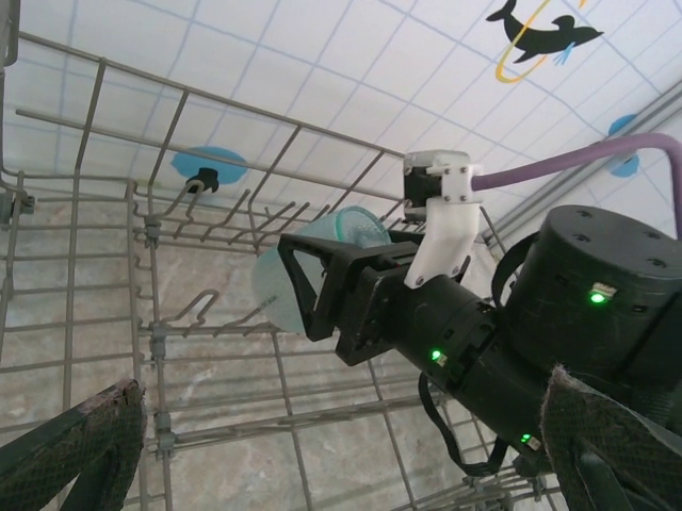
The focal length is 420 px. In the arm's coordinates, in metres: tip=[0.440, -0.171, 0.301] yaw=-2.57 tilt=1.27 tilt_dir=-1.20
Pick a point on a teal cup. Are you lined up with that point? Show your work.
Teal cup: pixel (269, 296)
Where the gripper would land if lowered straight down: below the image
Offset right in the image ≈ 0.046 m
Offset up in the image ≈ 0.158 m
Image right, in the arm's axes = (cos(yaw), sin(yaw)) = (cos(-2.57), sin(-2.57)) = (-0.841, -0.541)
Image up, in the arm's axes = (-sin(yaw), cos(yaw)) = (0.541, -0.841)
Move = offset right × image right + offset up × image up = 0.046 × (-0.841, -0.541) + 0.158 × (0.541, -0.841) = (0.047, -0.158) m
New position = tip + move = (0.440, -0.171) + (0.047, -0.158) = (0.487, -0.329) m
Distance to move = √(0.047² + (-0.158)²) = 0.165 m
Lined up (within 0.02 m)? 0.165 ≥ 0.02, so no
